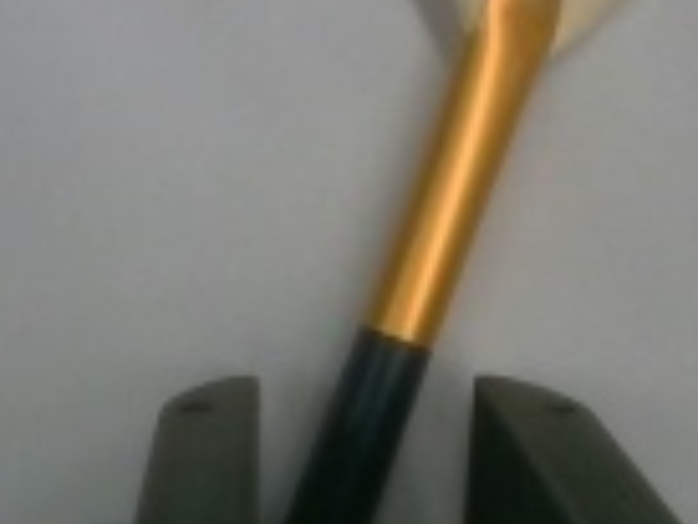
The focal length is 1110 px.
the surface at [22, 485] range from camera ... 10.8 cm
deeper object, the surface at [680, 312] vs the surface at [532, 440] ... the surface at [680, 312]
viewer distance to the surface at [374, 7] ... 11.0 cm
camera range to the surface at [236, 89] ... 10.9 cm
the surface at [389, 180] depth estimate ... 11.0 cm
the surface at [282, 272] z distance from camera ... 11.0 cm
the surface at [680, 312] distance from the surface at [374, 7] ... 4.2 cm
